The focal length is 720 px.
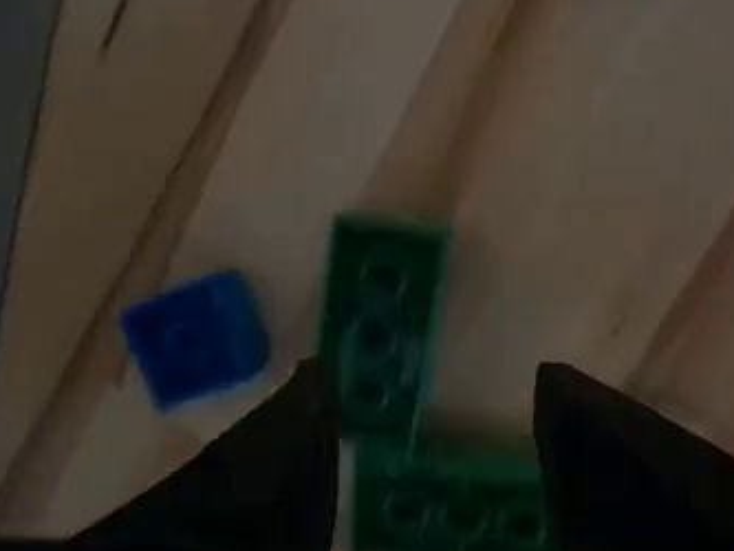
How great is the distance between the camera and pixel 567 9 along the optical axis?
0.626 ft

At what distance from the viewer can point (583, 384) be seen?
0.096 metres

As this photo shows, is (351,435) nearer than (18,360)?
Yes

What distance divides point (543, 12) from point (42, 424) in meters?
0.206

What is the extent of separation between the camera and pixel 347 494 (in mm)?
202

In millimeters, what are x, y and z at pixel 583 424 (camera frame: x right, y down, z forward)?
(26, 18, 86)

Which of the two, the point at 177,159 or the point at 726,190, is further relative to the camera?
the point at 177,159

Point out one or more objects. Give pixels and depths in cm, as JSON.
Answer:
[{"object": "small blue brick", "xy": [197, 336], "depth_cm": 20.0}]

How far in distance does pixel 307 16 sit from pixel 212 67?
0.032m

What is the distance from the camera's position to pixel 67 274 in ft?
0.763

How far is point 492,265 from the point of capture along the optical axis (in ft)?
0.674

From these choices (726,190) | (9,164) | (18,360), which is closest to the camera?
(726,190)

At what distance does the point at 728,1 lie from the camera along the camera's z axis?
18.3 cm

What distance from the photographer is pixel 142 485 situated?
0.785ft

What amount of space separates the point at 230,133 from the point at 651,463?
0.171 m

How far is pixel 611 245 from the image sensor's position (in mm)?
198

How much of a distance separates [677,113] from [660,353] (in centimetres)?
6.7

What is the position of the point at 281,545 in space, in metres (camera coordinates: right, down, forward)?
(-0.008, 0.025, 0.065)
